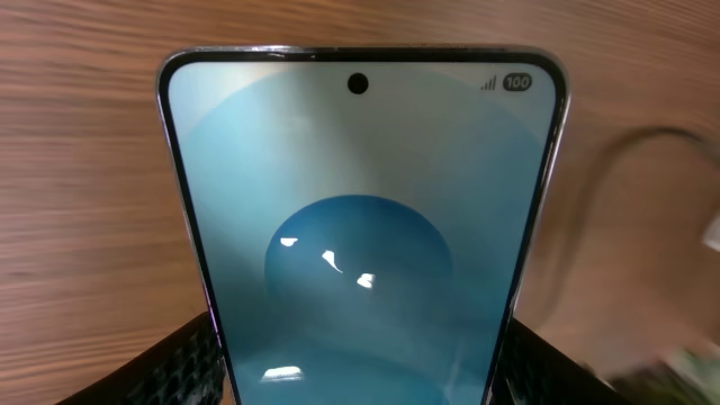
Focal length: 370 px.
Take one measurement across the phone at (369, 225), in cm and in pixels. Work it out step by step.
Real span ≈ 7.1 cm
Opposite edges: (188, 225), (532, 225)
Span in pixels = 532 - 188 = 344 px
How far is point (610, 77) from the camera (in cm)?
20.8
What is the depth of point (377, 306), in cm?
8.4
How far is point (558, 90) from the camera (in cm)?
6.3
